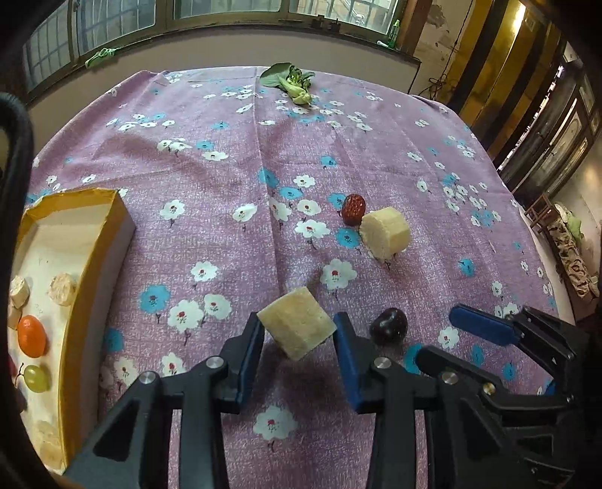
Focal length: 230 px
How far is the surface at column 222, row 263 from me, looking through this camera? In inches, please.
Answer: 6.3
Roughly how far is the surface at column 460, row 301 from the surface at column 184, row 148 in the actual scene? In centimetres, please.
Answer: 31.8
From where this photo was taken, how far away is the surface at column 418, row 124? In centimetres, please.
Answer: 37.4
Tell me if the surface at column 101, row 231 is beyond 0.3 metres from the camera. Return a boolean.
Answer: False
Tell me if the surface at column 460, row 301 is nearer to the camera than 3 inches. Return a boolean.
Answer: False
